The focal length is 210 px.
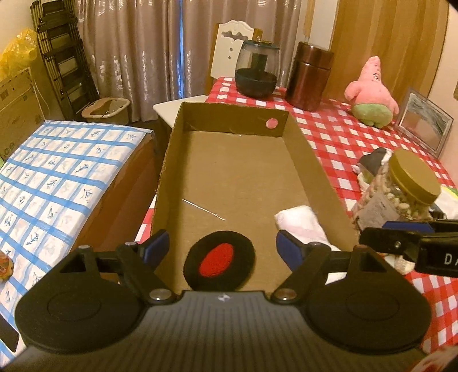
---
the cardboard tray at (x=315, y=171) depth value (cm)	30.2
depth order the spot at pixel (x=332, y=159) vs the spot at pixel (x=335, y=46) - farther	spot at pixel (x=335, y=46)
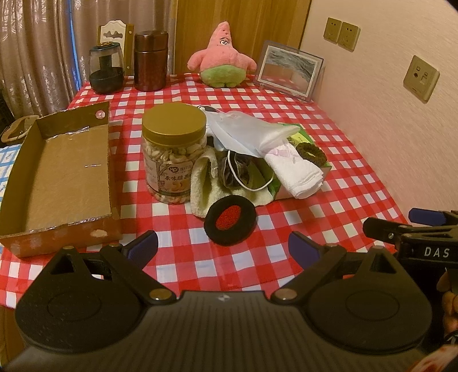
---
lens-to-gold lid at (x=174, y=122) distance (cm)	28.0
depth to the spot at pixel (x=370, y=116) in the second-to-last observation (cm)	53.3
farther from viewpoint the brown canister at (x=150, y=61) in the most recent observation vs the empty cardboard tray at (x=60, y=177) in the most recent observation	brown canister
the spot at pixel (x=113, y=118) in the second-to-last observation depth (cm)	153.2
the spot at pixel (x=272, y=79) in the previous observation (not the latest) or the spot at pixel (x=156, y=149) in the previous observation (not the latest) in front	spot at pixel (x=272, y=79) in the previous observation (not the latest)
